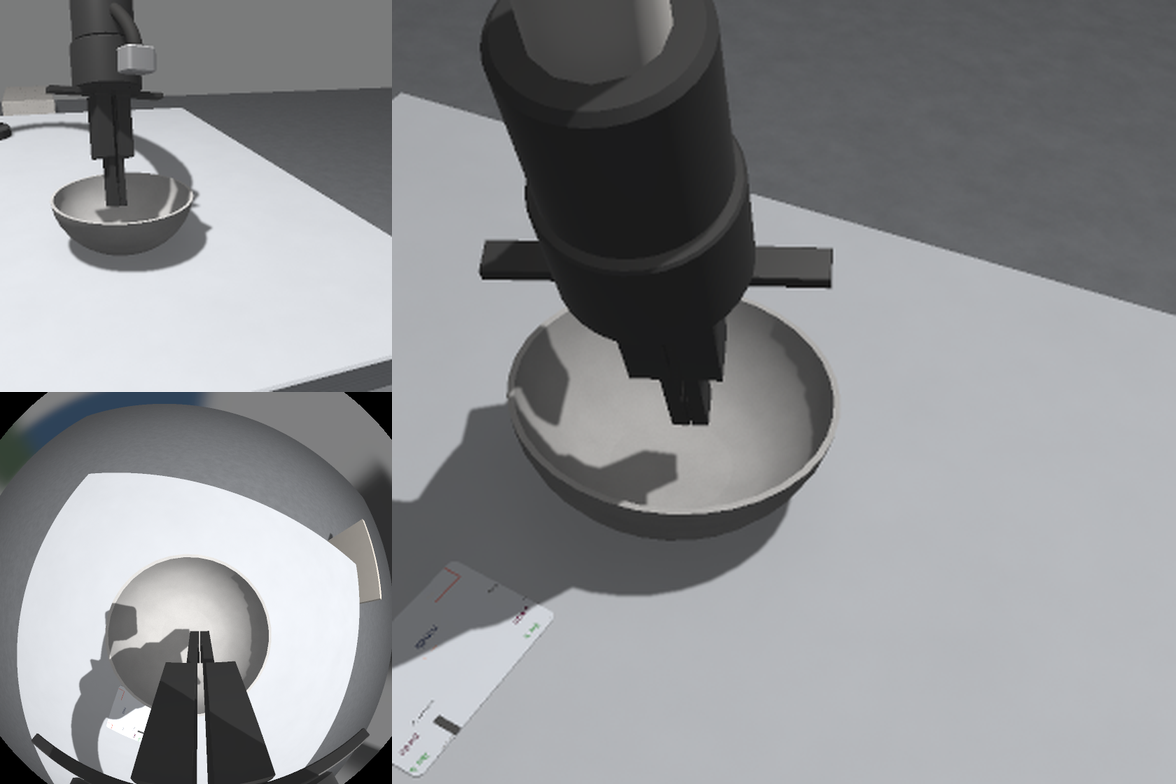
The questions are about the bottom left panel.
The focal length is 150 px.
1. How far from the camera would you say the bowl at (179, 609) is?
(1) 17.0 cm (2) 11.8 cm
(1)
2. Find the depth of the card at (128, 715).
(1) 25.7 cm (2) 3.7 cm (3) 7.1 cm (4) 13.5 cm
(4)
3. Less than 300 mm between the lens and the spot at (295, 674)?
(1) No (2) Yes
(2)
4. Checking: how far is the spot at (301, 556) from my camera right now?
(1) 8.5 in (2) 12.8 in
(1)
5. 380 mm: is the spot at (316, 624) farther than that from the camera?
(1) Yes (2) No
(2)
